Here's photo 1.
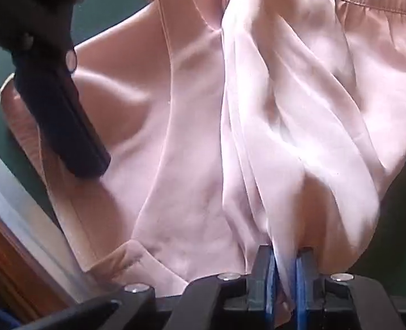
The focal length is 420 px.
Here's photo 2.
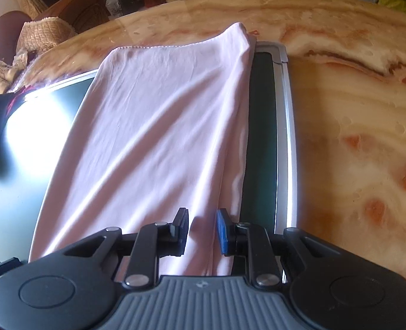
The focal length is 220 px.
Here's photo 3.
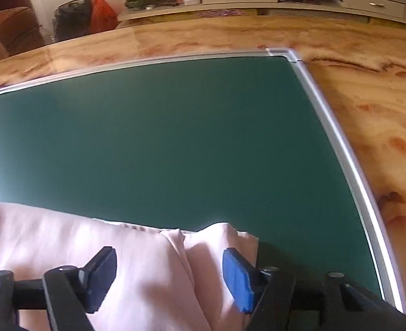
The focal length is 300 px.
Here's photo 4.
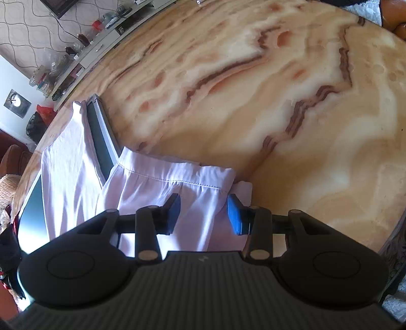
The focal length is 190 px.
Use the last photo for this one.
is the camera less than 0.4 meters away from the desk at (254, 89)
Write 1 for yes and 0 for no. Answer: 1
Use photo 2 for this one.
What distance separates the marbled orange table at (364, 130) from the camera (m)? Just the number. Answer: 0.20
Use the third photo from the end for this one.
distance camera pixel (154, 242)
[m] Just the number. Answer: 0.08
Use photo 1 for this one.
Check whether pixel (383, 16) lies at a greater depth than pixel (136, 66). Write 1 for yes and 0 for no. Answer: 1
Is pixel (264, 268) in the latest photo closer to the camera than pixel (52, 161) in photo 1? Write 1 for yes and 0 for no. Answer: 1
